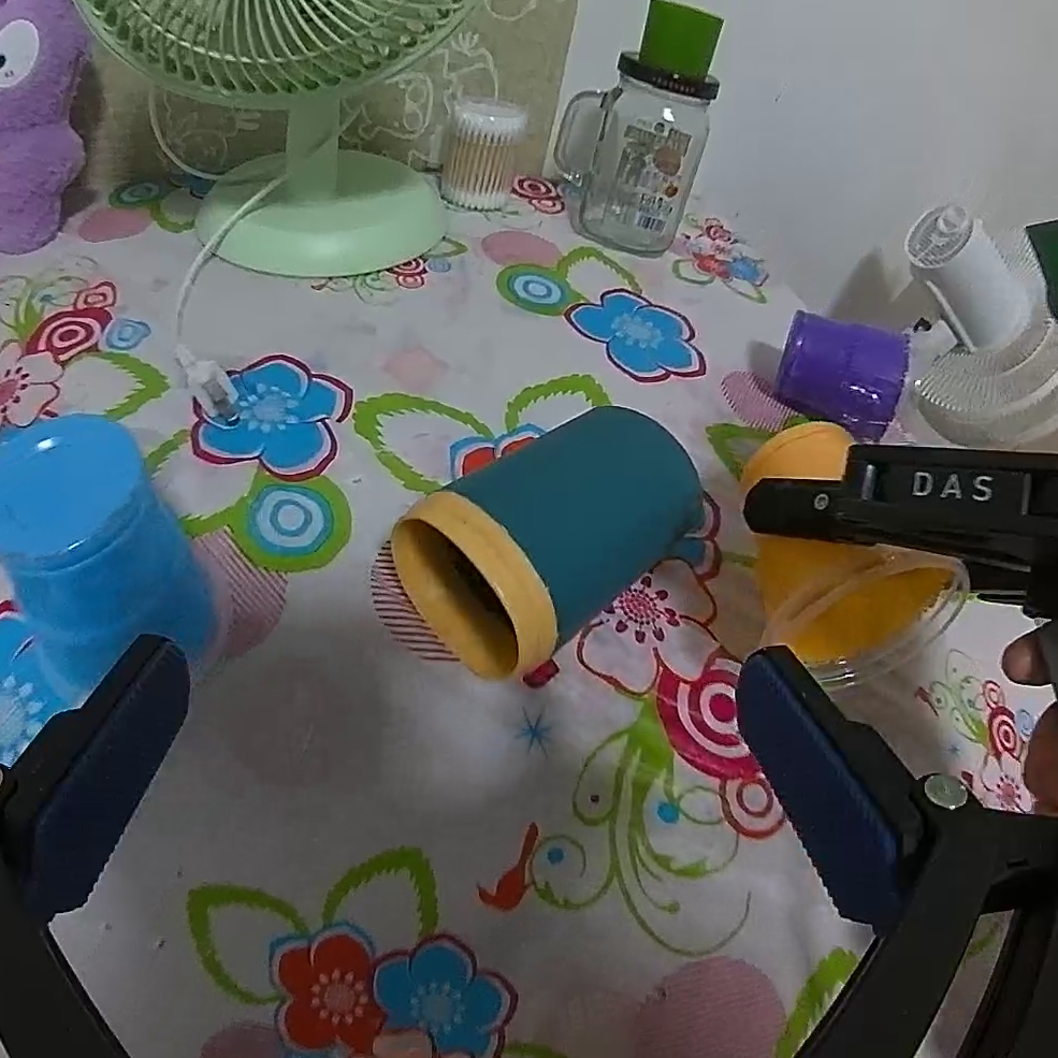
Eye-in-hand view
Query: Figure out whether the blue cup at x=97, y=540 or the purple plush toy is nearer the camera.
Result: The blue cup.
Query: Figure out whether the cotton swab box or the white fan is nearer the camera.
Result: The cotton swab box.
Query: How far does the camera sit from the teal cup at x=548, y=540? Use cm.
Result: 20.0 centimetres.
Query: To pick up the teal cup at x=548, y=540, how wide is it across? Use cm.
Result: 6.2 centimetres.
